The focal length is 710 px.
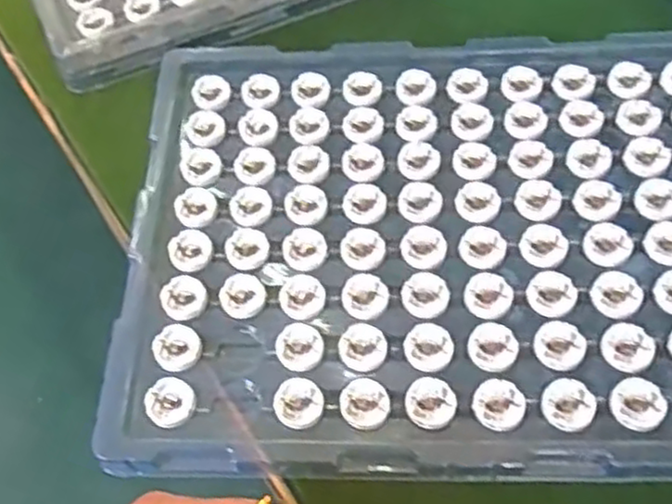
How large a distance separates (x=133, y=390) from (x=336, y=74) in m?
0.223

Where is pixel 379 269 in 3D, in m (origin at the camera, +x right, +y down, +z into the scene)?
(0.023, 0.009, 0.373)

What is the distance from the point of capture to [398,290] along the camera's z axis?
0.366 m

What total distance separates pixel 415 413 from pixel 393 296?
0.061m

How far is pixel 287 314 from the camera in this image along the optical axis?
36.4 centimetres

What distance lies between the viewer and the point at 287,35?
1.552ft

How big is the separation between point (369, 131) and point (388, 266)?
3.55 inches

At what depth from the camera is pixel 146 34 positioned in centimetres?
45.4

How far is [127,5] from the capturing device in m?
0.460

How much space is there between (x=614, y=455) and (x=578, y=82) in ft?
0.719

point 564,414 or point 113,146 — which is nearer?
point 564,414

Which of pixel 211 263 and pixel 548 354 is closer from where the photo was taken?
pixel 548 354

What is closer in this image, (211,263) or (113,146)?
(211,263)

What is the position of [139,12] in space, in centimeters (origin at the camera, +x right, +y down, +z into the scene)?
(-12.7, -15.5, 45.7)

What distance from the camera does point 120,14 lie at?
45.8cm

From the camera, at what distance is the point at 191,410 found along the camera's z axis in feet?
1.122

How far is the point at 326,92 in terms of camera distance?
0.433 metres

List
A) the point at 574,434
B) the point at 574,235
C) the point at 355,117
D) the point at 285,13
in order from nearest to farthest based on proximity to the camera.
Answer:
the point at 574,434
the point at 574,235
the point at 355,117
the point at 285,13

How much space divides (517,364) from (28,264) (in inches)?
48.66

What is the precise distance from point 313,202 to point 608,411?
0.183m

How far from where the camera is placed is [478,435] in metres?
0.330

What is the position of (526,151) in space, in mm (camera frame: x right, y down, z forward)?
(108, -57, 404)

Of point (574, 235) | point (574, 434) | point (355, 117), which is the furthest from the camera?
point (355, 117)
